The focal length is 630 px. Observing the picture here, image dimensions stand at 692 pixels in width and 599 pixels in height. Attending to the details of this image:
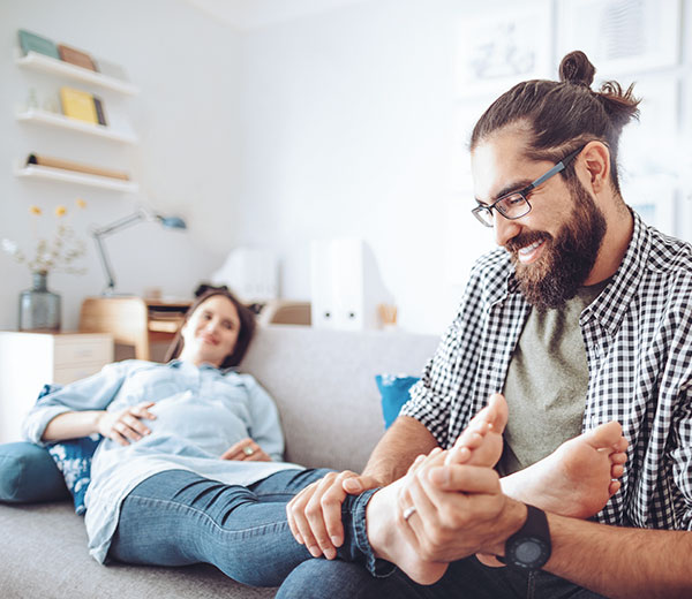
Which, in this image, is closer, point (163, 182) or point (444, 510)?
point (444, 510)

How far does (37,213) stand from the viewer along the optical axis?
9.45 feet

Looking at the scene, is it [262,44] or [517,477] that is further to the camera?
[262,44]

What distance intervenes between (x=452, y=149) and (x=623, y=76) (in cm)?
90

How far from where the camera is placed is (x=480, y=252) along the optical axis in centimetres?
332

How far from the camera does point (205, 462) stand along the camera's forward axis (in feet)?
4.91

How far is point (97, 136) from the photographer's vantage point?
3.34m

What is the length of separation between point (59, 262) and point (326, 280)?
1344mm

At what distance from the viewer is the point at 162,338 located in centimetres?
305

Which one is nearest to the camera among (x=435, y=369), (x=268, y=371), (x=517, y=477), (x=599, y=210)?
(x=517, y=477)

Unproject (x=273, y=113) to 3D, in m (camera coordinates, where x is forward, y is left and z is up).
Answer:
(4.14, 0.48, 1.23)

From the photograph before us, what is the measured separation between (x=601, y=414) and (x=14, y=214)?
281cm

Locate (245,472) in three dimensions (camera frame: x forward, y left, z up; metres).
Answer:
(1.50, 0.24, -0.41)

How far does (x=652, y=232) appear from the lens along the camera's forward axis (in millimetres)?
1158

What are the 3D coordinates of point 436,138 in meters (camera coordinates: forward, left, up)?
(3.50, -0.51, 0.90)

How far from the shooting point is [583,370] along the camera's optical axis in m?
1.13

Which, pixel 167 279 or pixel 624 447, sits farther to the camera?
pixel 167 279

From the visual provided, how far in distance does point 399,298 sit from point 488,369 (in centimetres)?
236

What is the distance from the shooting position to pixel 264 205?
4.17 metres

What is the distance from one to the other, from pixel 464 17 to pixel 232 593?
3158mm

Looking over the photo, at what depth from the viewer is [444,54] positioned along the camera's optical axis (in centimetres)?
347

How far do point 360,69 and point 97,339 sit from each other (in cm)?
220

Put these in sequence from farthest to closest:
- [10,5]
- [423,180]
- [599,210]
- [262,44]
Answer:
[262,44] → [423,180] → [10,5] → [599,210]
